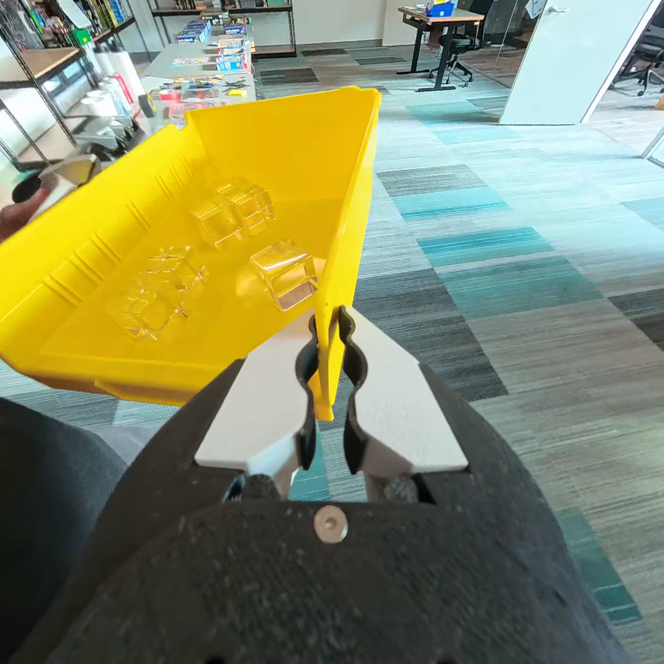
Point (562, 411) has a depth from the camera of 1.3 m.
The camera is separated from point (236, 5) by 4.9 m.
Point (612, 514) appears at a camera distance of 1.1 m.
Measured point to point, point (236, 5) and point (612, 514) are 8.0 m apart.
